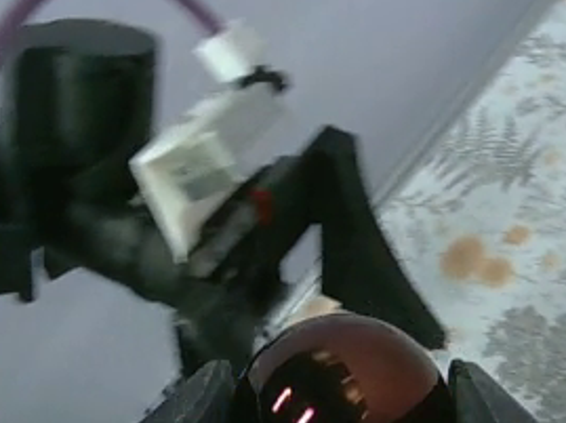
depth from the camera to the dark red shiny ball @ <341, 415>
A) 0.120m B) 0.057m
A
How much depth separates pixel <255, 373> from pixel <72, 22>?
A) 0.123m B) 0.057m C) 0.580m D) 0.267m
D
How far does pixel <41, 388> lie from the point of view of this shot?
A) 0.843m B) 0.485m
A
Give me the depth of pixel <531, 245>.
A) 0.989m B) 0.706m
B
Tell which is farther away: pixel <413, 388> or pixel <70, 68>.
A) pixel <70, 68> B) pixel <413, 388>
A
